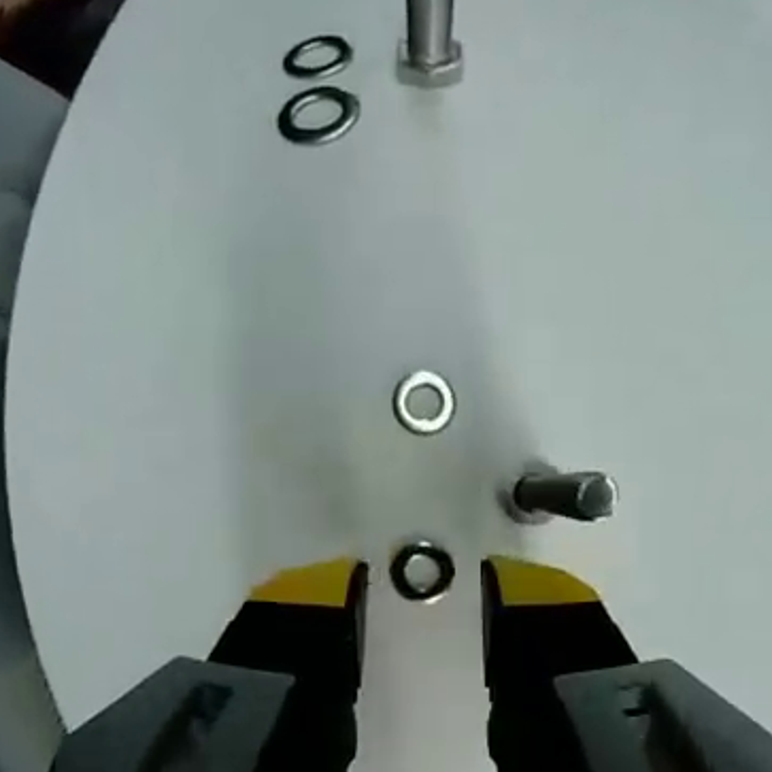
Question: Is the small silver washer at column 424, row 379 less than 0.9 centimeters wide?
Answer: no

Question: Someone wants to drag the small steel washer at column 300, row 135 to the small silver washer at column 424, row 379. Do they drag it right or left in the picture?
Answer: right

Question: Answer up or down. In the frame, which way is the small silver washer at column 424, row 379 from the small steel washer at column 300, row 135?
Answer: down

